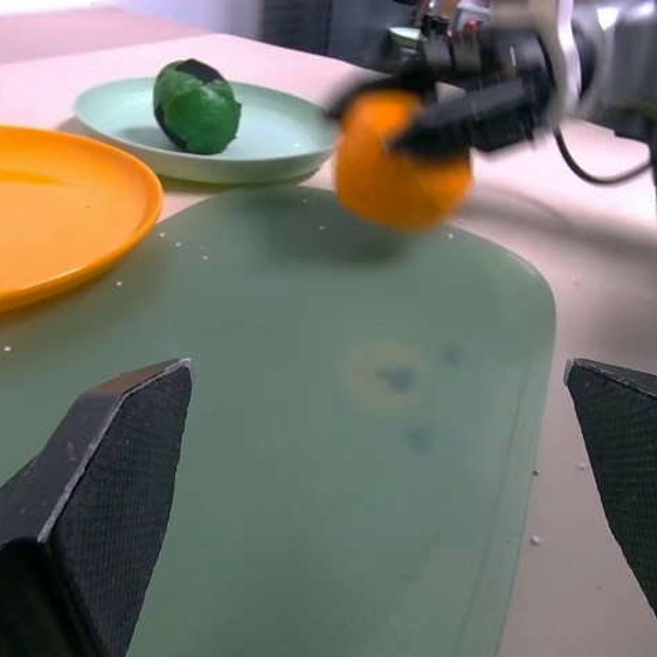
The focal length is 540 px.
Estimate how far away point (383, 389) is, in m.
0.218
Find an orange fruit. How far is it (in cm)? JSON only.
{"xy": [396, 190], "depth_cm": 27.6}
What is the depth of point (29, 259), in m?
0.250
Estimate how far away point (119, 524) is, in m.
0.069
